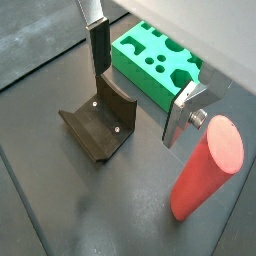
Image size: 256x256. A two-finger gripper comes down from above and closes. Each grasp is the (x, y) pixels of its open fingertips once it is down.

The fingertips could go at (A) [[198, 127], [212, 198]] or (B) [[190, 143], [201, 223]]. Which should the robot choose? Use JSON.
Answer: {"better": "A", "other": "slips"}

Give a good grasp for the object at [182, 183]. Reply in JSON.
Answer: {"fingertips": [[199, 124], [227, 205]]}

